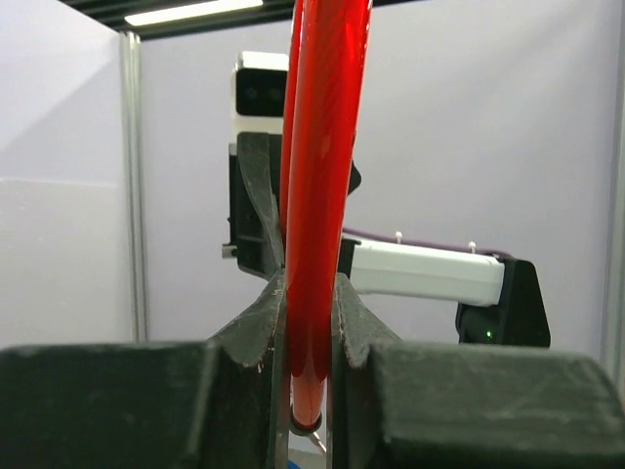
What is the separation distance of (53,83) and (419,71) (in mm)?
717

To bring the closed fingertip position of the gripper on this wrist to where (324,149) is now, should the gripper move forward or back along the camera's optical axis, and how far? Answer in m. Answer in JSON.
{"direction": "back", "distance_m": 0.068}

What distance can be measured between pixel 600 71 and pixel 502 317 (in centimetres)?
53.6

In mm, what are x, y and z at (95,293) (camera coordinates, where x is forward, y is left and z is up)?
(848, 486, -129)

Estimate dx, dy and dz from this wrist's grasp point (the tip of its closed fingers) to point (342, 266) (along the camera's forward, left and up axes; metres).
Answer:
(0.222, -0.031, -0.012)

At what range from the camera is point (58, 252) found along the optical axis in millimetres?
761

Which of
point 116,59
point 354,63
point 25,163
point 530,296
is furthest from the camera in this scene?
point 116,59

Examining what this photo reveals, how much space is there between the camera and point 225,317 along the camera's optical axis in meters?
0.920

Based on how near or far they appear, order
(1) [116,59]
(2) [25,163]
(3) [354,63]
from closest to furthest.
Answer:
(3) [354,63]
(2) [25,163]
(1) [116,59]

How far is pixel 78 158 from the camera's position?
2.617 feet

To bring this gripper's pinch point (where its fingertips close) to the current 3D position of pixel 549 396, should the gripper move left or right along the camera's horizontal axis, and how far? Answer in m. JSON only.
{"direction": "right", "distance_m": 0.023}

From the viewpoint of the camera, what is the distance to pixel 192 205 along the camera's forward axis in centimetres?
91.8

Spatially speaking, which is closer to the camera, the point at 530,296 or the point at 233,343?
the point at 233,343

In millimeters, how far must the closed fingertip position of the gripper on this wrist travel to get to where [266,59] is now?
198

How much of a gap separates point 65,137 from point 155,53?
0.987 feet

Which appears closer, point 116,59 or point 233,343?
point 233,343

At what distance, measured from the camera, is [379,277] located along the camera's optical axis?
1.269 feet

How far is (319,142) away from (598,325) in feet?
2.717

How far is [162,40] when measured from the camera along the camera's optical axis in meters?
0.899

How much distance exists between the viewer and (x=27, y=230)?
70.3 cm

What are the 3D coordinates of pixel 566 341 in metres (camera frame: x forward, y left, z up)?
(0.712, -0.478, -0.198)

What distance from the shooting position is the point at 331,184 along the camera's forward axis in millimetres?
85

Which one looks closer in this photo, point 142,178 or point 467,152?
point 467,152

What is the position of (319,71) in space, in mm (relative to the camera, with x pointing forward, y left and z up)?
(76, -1, 33)

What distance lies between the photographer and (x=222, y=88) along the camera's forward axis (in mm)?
867

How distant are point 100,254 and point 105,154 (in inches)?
8.93

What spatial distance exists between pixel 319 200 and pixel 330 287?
0.025 m
